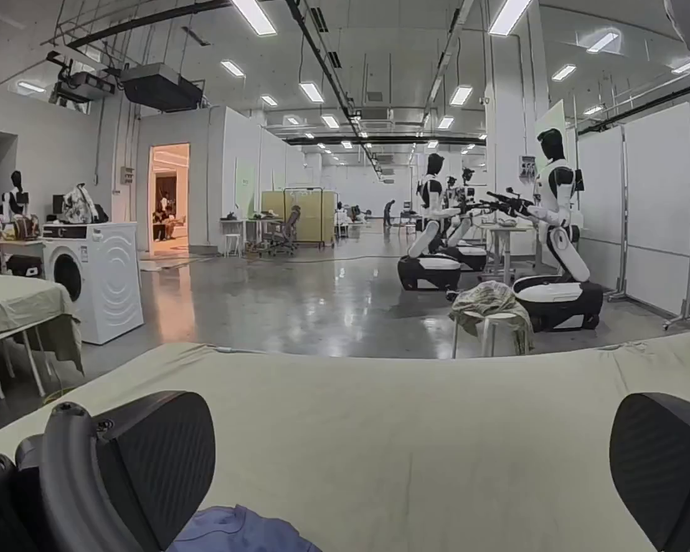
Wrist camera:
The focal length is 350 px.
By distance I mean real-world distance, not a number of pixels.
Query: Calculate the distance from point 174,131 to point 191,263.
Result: roughly 302 cm
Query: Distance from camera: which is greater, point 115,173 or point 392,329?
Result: point 115,173
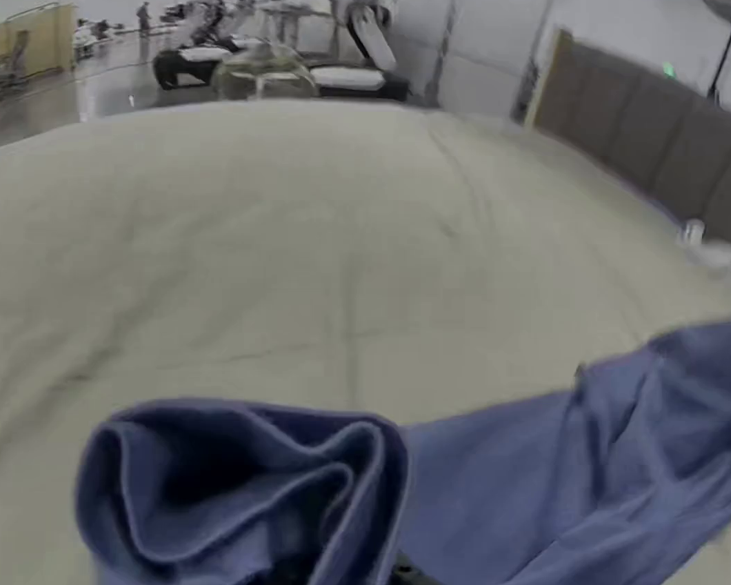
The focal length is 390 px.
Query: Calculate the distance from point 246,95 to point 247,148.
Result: roughly 94 cm
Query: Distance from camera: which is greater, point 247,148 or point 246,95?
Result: point 246,95
